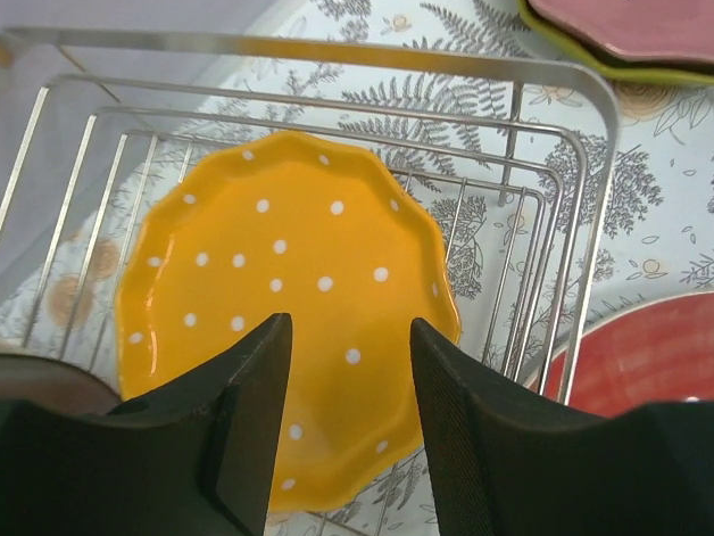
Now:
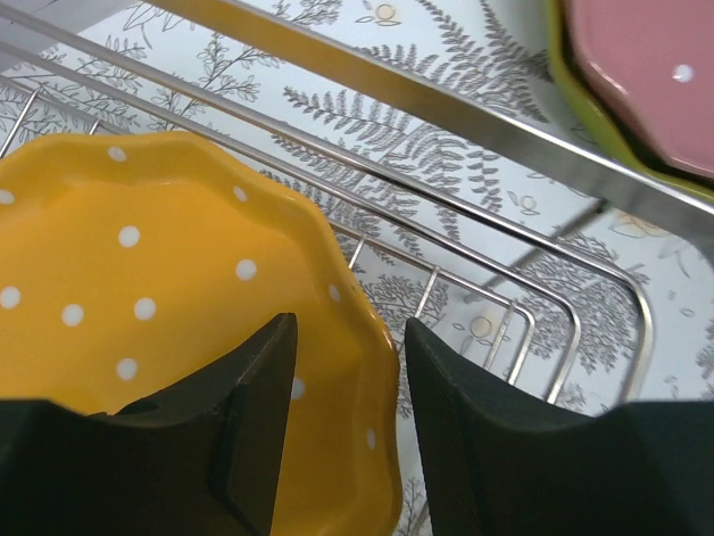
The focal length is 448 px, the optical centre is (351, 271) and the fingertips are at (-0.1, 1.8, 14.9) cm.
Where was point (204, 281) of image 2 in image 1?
[312, 218]
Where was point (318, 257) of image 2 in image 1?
[380, 187]
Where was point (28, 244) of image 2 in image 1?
[208, 225]
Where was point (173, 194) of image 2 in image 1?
[283, 172]
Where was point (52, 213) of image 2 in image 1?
[217, 202]
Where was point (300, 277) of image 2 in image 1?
[371, 204]
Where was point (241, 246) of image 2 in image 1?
[330, 193]
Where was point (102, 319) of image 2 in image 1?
[256, 259]
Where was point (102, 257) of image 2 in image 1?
[249, 222]
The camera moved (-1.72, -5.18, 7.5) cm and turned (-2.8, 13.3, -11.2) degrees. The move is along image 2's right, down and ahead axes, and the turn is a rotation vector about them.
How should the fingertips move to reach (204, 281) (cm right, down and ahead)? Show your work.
In image 1: (312, 218)
Lens distortion: small
With the camera's turn undone = (312, 218) rotated by (2.8, -13.3, 11.2) degrees = (217, 175)
Disparity in y = 175 − 281 = -106 px
Pixels from centre = 175 − 271 = -96 px
Depth = (focal length × move down − pixels from centre × move ahead) ÷ disparity = (448 × (-5.18) − (-96) × 7.5) ÷ (-106) = (-2320.64 − (-720)) ÷ (-106) = -1600.64 ÷ (-106) = 15.1 cm
Right of the camera = (x − centre x) × depth ÷ focal length = (204 − 351) × 15.1 ÷ 448 = -5.0 cm
Down from the camera = (y − centre y) × depth ÷ focal length = (281 − 271) × 15.1 ÷ 448 = 0.3 cm
From the fingertips = (right, down, depth) − fingertips = (-5.0, 0.3, 15.1) − (-0.1, 1.8, 14.9) = (-4.9, -1.5, 0.2) cm
Between the fingers? maybe
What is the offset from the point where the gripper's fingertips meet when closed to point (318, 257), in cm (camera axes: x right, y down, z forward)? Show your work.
In image 1: (380, 187)
Lens distortion: small
With the camera's turn undone = (380, 187) rotated by (2.8, -13.3, 11.2) degrees = (294, 161)
Disparity in y = 161 − 257 = -96 px
Pixels from centre = 161 − 271 = -110 px
Depth = (focal length × move down − pixels from centre × move ahead) ÷ disparity = (448 × (-5.18) − (-110) × 7.5) ÷ (-96) = (-2320.64 − (-825)) ÷ (-96) = -1495.64 ÷ (-96) = 15.6 cm
Right of the camera = (x − centre x) × depth ÷ focal length = (318 − 351) × 15.6 ÷ 448 = -1.1 cm
Down from the camera = (y − centre y) × depth ÷ focal length = (257 − 271) × 15.6 ÷ 448 = -0.5 cm
From the fingertips = (right, down, depth) − fingertips = (-1.1, -0.5, 15.6) − (-0.1, 1.8, 14.9) = (-1.0, -2.3, 0.7) cm
Between the fingers? no
